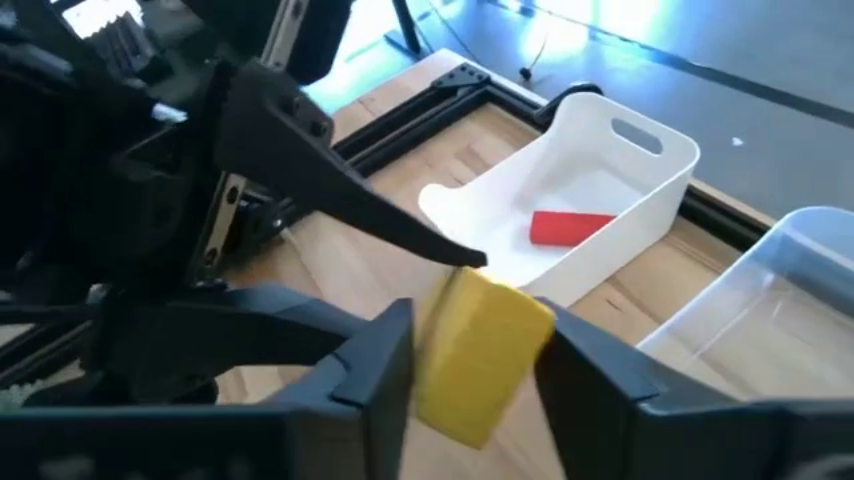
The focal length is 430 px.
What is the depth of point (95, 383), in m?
0.119
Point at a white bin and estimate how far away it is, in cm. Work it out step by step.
Position in the image: (582, 171)
Endpoints: (532, 141), (623, 265)
Size in the image = √((623 - 532)² + (265 - 141)²) = 154 px
Physical size ≈ 14.6 cm
Depth = focal length · physical size / size in the image = 430 · 14.6 / 154 = 40.8 cm
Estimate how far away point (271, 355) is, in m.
0.120
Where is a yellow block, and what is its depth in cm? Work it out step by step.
Position in the image: (487, 327)
Endpoints: (426, 423), (507, 287)
Size in the image = √((507 - 426)² + (423 - 287)²) = 158 px
Physical size ≈ 3.1 cm
Depth = focal length · physical size / size in the image = 430 · 3.1 / 158 = 8.4 cm
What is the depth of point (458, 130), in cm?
54.3
